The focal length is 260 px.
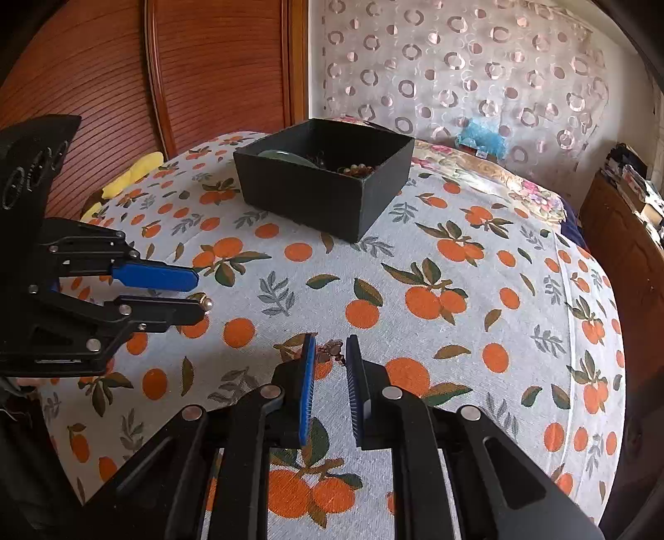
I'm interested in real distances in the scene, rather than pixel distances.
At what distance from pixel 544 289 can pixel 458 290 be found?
0.319 ft

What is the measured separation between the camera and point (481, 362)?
0.132 m

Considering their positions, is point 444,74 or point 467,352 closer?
point 467,352

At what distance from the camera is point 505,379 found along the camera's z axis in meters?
0.123

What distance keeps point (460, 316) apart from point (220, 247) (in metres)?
0.190

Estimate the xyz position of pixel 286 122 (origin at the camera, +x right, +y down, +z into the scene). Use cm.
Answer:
(-24.1, -84.9, 118.0)

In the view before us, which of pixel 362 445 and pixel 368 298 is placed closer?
pixel 362 445

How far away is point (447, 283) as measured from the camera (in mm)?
173

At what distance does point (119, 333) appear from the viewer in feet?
0.286

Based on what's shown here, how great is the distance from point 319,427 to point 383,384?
0.052 metres

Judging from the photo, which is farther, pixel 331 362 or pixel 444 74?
pixel 444 74

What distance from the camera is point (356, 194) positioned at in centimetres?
16.4

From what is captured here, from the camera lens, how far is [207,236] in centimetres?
20.7

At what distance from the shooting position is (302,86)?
174.2cm

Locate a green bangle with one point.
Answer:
(286, 158)

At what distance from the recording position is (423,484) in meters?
0.043

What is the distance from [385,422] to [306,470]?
61mm

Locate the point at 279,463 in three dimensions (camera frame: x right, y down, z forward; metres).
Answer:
(-0.025, 0.089, 0.100)
